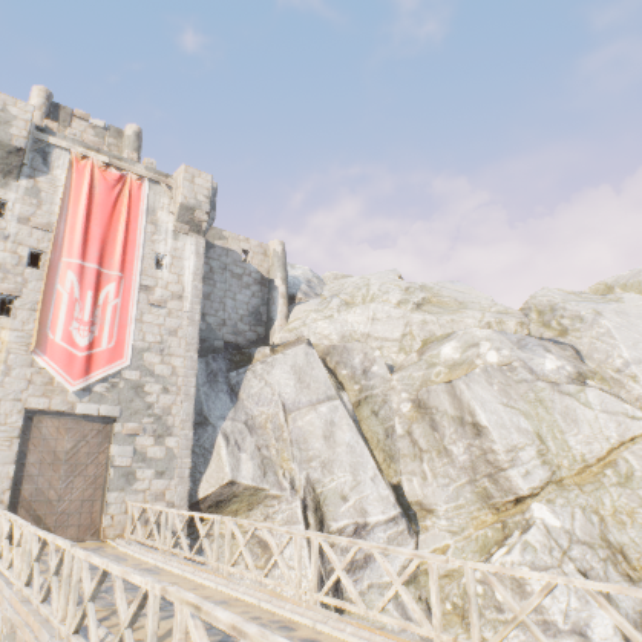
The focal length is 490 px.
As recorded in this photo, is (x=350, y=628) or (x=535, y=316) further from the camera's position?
(x=535, y=316)

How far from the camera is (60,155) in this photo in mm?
17080

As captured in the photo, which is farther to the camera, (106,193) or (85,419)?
(106,193)

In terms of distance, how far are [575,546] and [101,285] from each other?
724 inches

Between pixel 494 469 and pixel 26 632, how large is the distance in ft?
54.7

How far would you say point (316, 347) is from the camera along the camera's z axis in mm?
25418

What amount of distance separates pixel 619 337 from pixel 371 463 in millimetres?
11688

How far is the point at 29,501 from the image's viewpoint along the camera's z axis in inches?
565

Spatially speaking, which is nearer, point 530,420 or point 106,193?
point 106,193

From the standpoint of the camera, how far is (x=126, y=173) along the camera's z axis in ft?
61.2

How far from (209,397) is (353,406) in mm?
6719

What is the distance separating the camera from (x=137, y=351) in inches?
691

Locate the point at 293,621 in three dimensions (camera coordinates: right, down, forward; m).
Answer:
(-0.51, 4.88, 8.21)

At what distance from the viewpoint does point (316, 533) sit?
30.1 feet

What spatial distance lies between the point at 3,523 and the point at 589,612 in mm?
16740

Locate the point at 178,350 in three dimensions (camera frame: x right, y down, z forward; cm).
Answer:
(-567, 113, 1874)

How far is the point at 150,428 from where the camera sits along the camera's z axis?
17.3 meters

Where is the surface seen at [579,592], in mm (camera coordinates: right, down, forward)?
(7802, 8321, 16777)

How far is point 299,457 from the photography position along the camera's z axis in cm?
2056

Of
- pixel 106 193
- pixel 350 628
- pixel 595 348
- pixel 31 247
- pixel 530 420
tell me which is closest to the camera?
pixel 350 628

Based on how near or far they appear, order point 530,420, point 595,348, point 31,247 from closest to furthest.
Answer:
point 31,247 < point 530,420 < point 595,348

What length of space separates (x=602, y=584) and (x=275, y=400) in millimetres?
16974

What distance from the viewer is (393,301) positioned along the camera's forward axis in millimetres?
26800
